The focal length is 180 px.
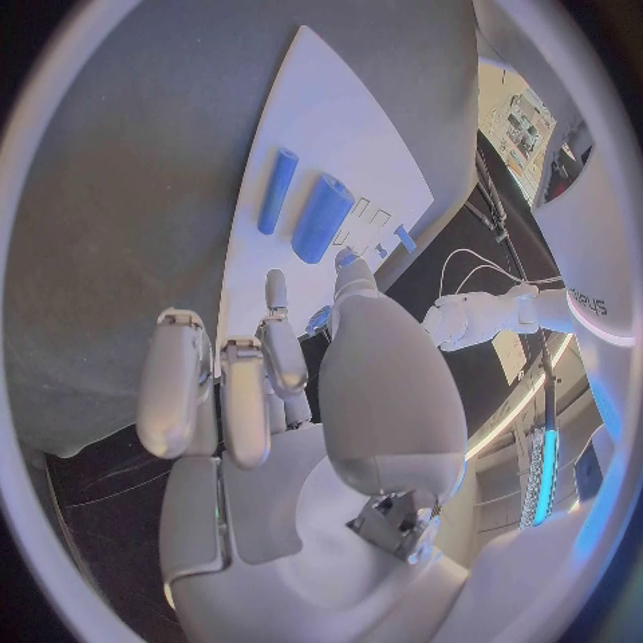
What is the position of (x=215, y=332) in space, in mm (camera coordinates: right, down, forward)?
(-126, 12, 208)

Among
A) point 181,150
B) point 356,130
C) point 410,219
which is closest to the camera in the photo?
point 181,150

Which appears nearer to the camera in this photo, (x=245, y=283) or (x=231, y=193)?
(x=231, y=193)

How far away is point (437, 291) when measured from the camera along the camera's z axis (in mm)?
703

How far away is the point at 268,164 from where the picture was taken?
0.096 m

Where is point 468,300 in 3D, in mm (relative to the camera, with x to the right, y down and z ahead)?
(374, -39, 348)

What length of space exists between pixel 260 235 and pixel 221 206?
0.134 feet

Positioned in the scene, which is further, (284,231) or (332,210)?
(284,231)

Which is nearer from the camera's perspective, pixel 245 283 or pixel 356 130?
pixel 356 130

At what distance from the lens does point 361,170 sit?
5.68 inches

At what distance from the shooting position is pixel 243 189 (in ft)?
0.331

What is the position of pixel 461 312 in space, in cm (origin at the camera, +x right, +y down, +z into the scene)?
(34.3, -1.5, 34.3)

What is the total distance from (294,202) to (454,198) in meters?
0.542

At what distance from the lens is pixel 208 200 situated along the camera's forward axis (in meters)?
0.094

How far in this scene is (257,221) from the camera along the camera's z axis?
4.72 inches

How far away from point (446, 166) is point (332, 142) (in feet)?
0.898

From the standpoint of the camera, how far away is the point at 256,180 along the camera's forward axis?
3.97 inches

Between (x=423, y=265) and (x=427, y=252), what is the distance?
0.172ft

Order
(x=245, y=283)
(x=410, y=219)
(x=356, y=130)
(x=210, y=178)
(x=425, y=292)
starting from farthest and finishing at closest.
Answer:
(x=425, y=292) > (x=410, y=219) > (x=245, y=283) > (x=356, y=130) > (x=210, y=178)

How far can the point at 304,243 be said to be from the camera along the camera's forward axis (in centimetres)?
14.8

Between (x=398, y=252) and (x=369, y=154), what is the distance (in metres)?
0.362

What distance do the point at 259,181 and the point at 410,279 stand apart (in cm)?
83.1

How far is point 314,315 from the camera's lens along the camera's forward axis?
0.391 metres
